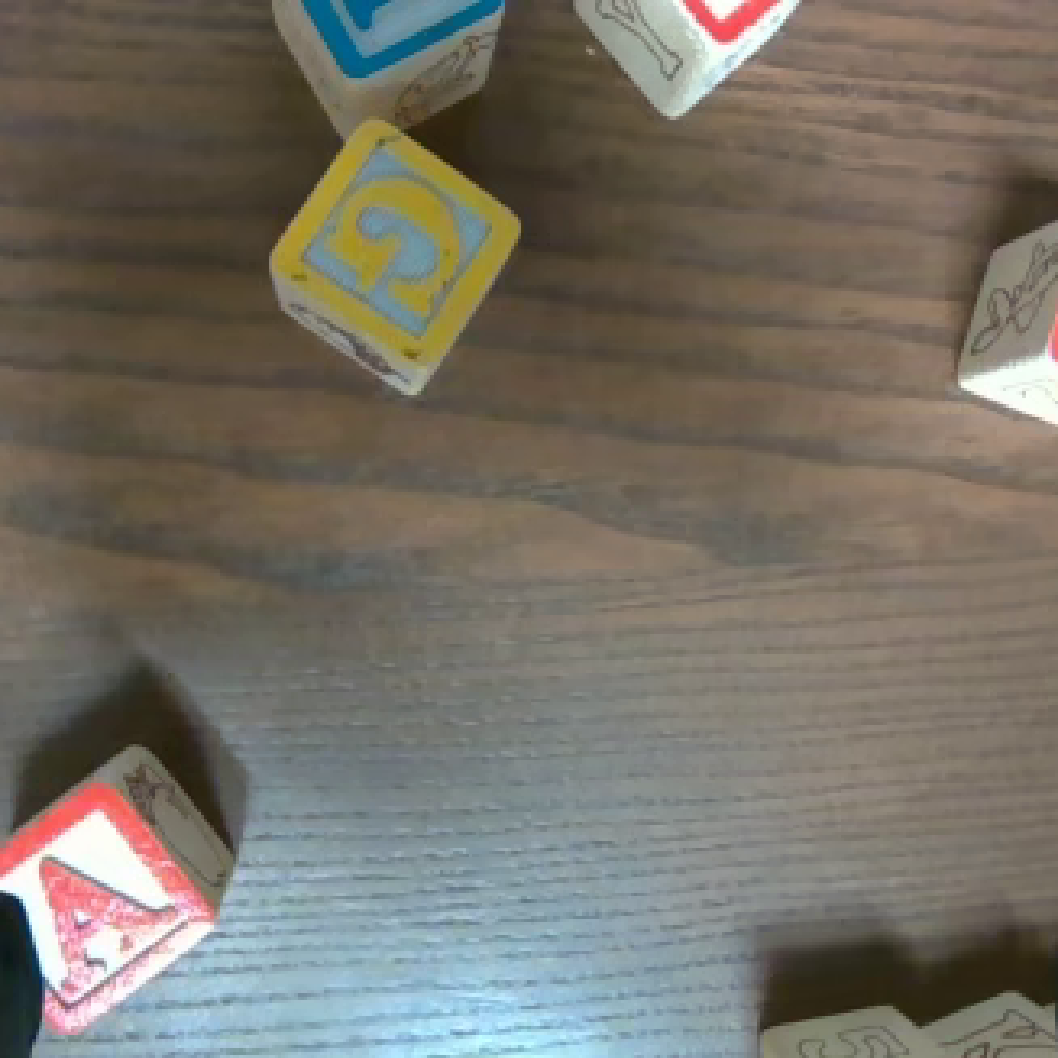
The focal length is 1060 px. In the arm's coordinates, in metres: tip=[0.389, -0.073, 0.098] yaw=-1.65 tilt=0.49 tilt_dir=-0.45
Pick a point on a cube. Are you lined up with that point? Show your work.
Cube: at (118, 868)
Spot straight below the gripper: (427, 760)
Gap right in the picture: about -0.050 m
Gap up in the picture: about -0.011 m
Picture right, in the arm's axes = (cos(yaw), sin(yaw)) = (cos(-1.65), sin(-1.65)) = (-0.079, -0.997)
Picture up, in the arm's axes = (-sin(yaw), cos(yaw)) = (0.997, -0.079)
Move = gap right * picture right + gap up * picture up = -0.050 * (-0.079, -0.997) + (-0.011) * (0.997, -0.079) = (-0.007, 0.051) m
New position = tip + move = (0.389, -0.073) + (-0.007, 0.051) = (0.382, -0.022) m
Distance to move = sqrt((-0.007)^2 + 0.051^2) = 0.051 m
Lined up (within 0.02 m)? 0.051 >= 0.02, so no
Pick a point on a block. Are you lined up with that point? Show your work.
Block: at (396, 244)
Spot straight below the gripper: (427, 760)
Gap right in the picture: about -0.009 m
Gap up in the picture: about 0.088 m
Picture right, in the arm's axes = (cos(yaw), sin(yaw)) = (cos(-1.65), sin(-1.65)) = (-0.079, -0.997)
Picture up, in the arm's axes = (-sin(yaw), cos(yaw)) = (0.997, -0.079)
Move = gap right * picture right + gap up * picture up = -0.009 * (-0.079, -0.997) + 0.088 * (0.997, -0.079) = (0.088, 0.002) m
New position = tip + move = (0.389, -0.073) + (0.088, 0.002) = (0.477, -0.071) m
Distance to move = sqrt(0.088^2 + 0.002^2) = 0.088 m
Lined up (within 0.02 m)? 0.088 >= 0.02, so no
